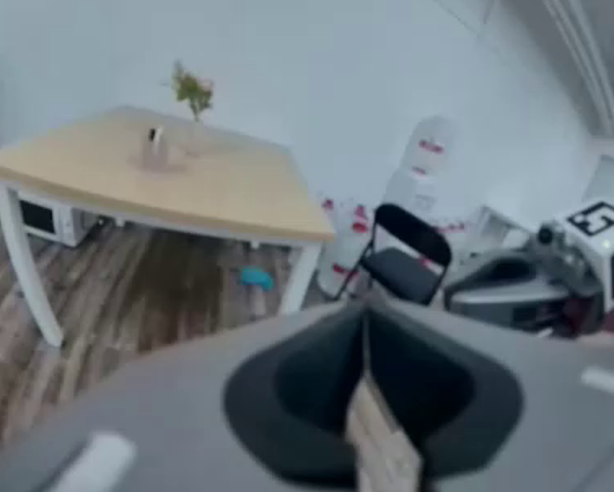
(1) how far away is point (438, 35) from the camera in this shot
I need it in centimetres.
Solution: It's about 114.5 centimetres away.
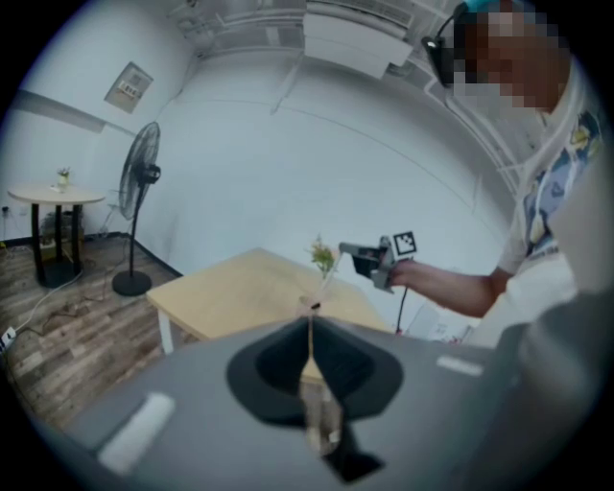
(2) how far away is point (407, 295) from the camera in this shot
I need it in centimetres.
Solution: It's about 129.7 centimetres away.
